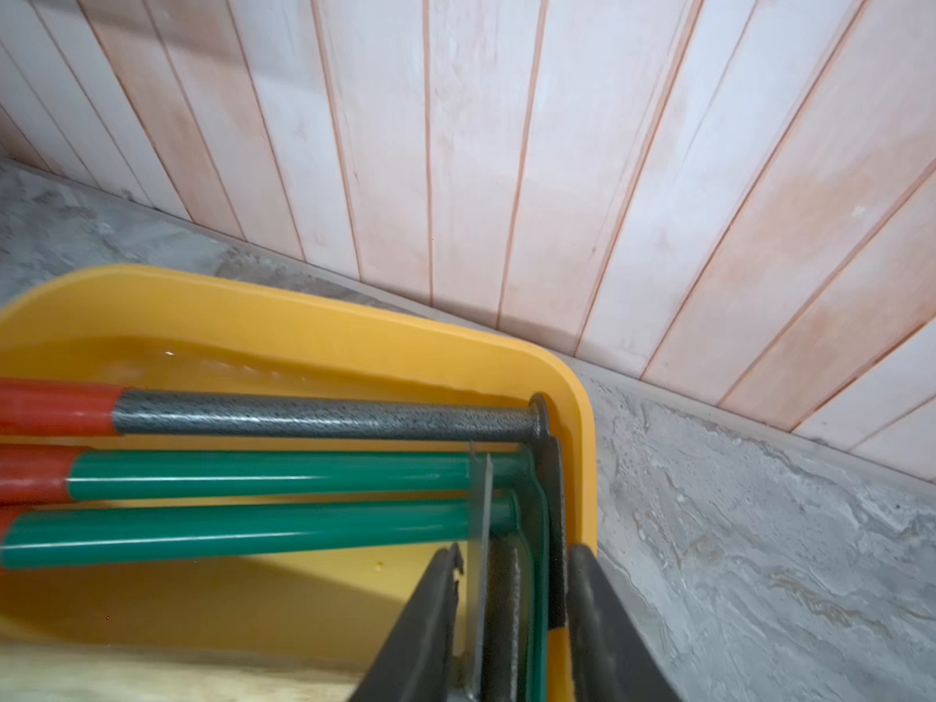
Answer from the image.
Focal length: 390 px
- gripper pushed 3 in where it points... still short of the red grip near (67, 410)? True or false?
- true
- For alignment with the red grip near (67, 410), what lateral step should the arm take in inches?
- 8.5 in to the left
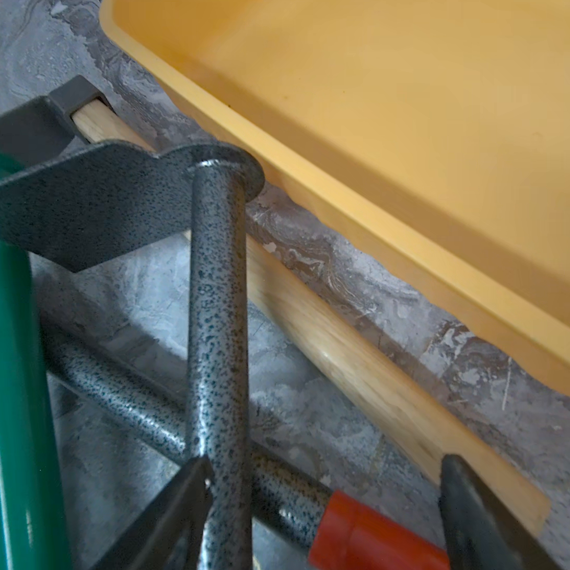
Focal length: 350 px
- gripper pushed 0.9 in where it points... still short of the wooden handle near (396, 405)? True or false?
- true
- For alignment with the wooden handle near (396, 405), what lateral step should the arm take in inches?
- 1.1 in to the right
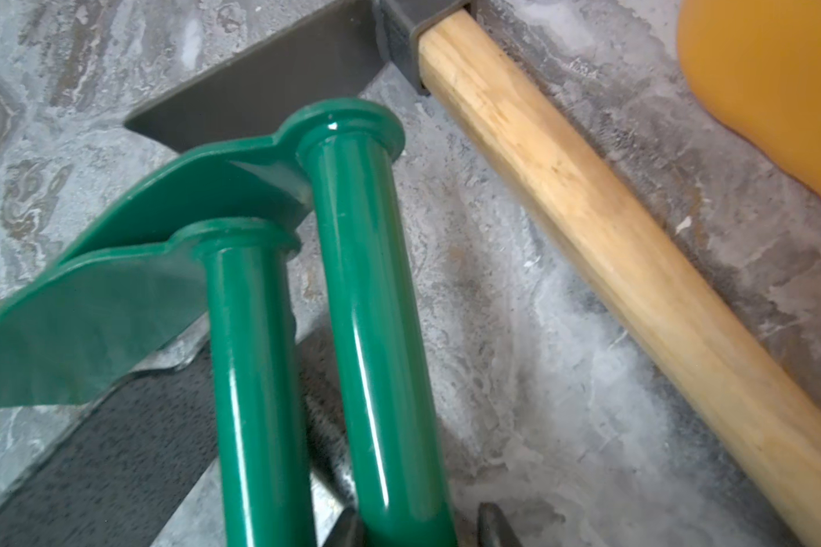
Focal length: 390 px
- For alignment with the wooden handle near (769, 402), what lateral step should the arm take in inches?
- 3.5 in to the right
